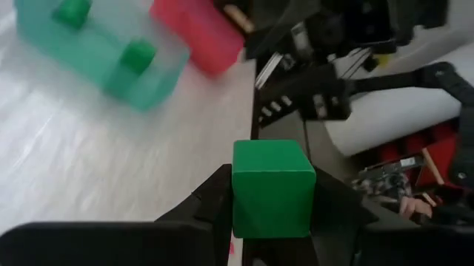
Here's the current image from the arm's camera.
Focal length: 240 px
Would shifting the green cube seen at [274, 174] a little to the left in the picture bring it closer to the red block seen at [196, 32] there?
yes
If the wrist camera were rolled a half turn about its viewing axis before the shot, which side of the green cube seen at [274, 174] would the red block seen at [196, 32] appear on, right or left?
right
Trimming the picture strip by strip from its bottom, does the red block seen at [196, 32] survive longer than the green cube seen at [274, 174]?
yes
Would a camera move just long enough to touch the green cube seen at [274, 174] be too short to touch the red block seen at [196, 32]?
yes
